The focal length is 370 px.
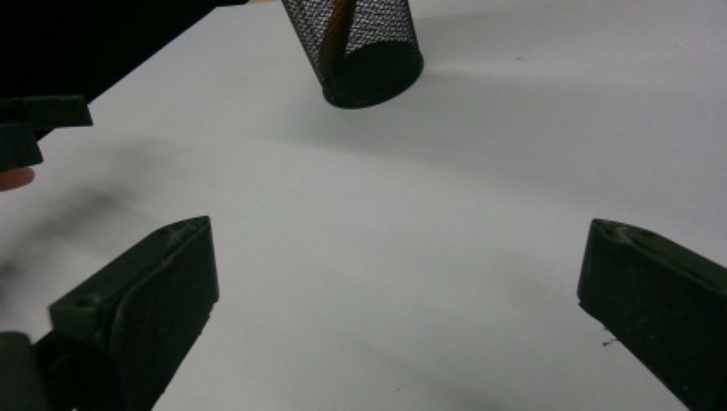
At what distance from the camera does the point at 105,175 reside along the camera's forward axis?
1.102 ft

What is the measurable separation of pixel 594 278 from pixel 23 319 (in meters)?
0.323

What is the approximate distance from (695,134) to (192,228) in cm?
21.3

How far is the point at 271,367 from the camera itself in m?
0.165

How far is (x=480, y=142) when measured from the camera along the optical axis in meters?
0.211

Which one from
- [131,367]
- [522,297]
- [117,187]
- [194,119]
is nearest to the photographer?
[131,367]

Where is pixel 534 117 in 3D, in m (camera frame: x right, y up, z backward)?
(0.097, 0.050, -0.210)

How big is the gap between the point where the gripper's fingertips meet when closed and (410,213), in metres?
0.084

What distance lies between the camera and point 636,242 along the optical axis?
0.235 feet

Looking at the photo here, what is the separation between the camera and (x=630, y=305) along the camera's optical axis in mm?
74

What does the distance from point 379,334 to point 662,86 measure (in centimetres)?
19.4

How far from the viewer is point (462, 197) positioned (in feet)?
0.625

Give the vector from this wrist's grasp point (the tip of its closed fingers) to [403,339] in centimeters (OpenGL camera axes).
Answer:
(0.8, -4.9, -4.1)

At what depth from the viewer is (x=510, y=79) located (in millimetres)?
238

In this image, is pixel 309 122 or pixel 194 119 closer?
pixel 309 122

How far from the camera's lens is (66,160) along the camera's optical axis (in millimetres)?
387

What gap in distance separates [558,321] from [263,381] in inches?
4.86

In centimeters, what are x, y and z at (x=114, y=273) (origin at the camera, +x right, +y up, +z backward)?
(-4.2, -1.1, -6.2)

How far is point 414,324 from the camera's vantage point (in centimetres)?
15.6

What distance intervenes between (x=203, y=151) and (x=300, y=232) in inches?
5.87

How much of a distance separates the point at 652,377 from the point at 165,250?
147mm

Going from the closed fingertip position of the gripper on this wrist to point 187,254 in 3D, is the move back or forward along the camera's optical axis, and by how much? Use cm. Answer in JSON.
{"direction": "back", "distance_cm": 3.8}

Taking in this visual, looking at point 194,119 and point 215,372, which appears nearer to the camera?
point 215,372

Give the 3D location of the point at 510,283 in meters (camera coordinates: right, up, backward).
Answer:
(0.061, -0.033, -0.154)

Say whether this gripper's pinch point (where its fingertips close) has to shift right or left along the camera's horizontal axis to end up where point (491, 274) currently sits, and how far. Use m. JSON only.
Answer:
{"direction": "right", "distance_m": 0.046}

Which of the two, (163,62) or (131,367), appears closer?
(131,367)

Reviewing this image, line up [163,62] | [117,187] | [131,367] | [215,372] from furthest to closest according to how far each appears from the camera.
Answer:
1. [163,62]
2. [117,187]
3. [215,372]
4. [131,367]
